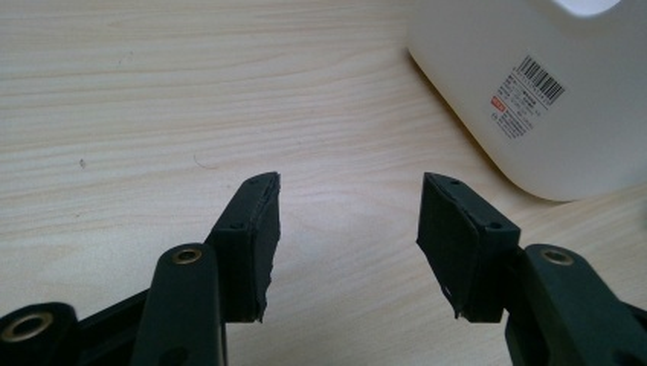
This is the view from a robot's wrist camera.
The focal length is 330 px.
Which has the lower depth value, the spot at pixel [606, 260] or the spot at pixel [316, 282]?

the spot at pixel [316, 282]

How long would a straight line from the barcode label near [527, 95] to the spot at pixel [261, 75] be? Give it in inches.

5.9 in

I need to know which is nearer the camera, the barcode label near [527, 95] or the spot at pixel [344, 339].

the spot at pixel [344, 339]

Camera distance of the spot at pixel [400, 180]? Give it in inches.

7.1 in

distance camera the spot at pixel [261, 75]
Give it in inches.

8.3 in

